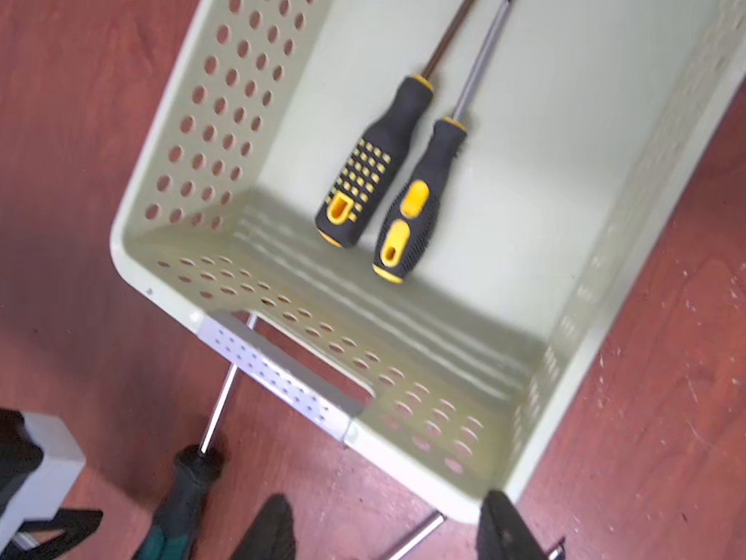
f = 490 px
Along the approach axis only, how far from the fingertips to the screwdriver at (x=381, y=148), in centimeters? 18.9
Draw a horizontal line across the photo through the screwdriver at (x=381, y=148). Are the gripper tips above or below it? below
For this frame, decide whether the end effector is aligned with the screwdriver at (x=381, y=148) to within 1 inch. yes
